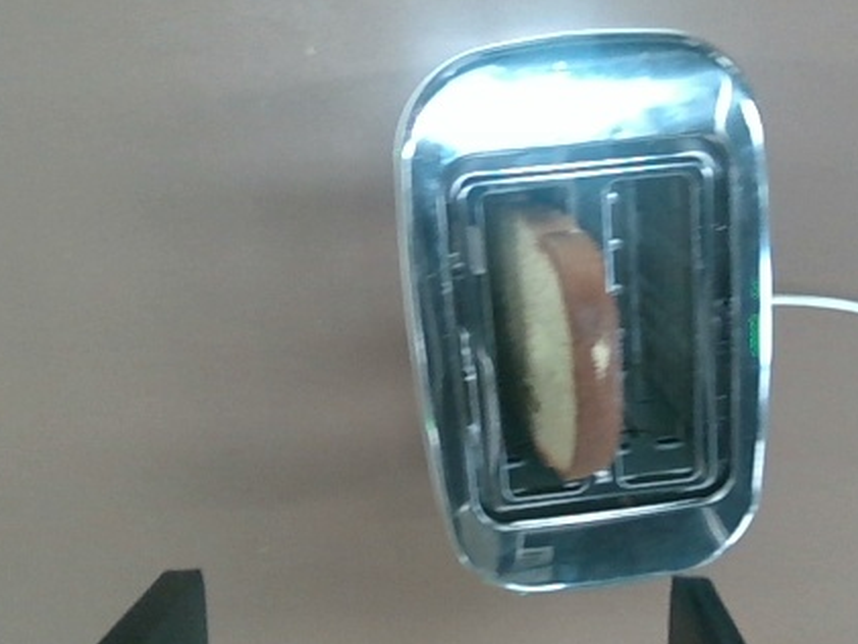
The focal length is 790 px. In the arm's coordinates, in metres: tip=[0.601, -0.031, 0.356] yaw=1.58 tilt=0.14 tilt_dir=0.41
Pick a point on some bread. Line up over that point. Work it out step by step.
Bread: pixel (559, 308)
Where the gripper would land: (446, 346)
Error right in the image ≈ 0.041 m
Error up in the image ≈ 0.028 m
Image right, in the arm's axes = (cos(yaw), sin(yaw)) = (cos(1.58), sin(1.58)) = (-0.009, 1.000)
Image up, in the arm's axes = (-sin(yaw), cos(yaw)) = (-1.000, -0.009)
Move = error right · image right + error up · image up = 0.041 · (-0.009, 1.000) + 0.028 · (-1.000, -0.009) = (-0.028, 0.041) m
New position = tip + move = (0.601, -0.031) + (-0.028, 0.041) = (0.573, 0.010) m
Distance to move = √((-0.028)² + 0.041²) = 0.050 m
Lined up already (within 0.02 m)? 0.050 ≥ 0.02, so no
